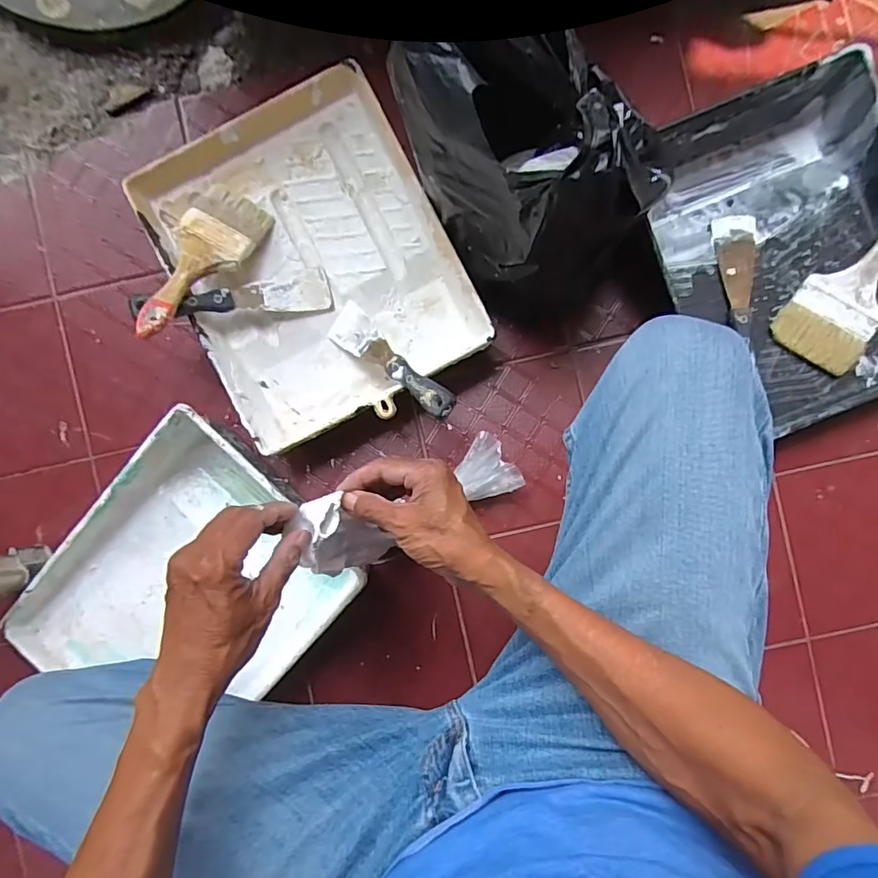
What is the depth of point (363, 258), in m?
0.555
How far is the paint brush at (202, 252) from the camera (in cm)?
55.2
